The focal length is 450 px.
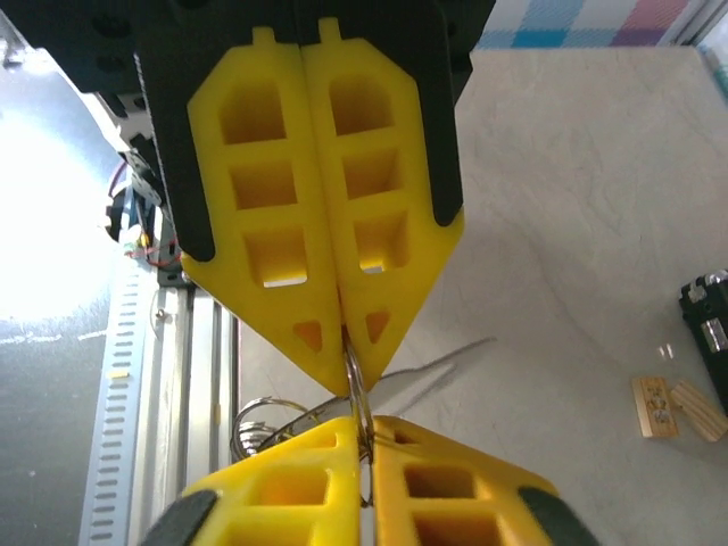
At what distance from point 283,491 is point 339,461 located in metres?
0.01

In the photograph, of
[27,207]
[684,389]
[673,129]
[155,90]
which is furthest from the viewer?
[673,129]

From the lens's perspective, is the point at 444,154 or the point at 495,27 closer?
the point at 444,154

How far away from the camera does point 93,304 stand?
1.571 feet

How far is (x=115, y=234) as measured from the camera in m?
0.51

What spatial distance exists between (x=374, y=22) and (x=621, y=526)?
514mm

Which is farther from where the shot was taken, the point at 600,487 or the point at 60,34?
the point at 600,487

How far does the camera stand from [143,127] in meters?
0.38

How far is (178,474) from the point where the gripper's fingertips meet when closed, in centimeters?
39.9

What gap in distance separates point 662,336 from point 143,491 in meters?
0.57

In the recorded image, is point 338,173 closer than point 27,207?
Yes

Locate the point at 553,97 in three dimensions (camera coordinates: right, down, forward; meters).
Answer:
(0.281, -0.256, 0.640)

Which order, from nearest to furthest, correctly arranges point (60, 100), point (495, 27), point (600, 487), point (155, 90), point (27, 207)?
point (155, 90), point (600, 487), point (27, 207), point (60, 100), point (495, 27)

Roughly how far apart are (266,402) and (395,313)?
39.9cm

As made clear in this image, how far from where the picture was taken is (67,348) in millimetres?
457

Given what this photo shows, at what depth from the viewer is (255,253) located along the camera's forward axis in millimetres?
79

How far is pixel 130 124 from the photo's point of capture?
36.8 centimetres

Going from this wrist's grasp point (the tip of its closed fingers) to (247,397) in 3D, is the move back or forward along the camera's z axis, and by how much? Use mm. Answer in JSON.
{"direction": "forward", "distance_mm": 356}

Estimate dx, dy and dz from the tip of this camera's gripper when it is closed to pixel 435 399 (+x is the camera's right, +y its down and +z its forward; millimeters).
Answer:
(77, 94, 367)

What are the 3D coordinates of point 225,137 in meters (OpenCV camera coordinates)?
(-0.022, -0.022, 0.073)

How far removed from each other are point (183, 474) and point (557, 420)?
0.38 metres

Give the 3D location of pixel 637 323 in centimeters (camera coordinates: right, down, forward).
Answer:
(31.9, 5.6, 50.7)

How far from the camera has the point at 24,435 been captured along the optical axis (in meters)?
0.42

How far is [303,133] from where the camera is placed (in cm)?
7.3

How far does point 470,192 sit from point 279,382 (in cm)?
32.7

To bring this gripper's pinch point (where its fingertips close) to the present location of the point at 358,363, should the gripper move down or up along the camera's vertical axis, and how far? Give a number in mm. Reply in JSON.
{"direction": "up", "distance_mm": 19}

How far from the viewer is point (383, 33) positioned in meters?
0.07
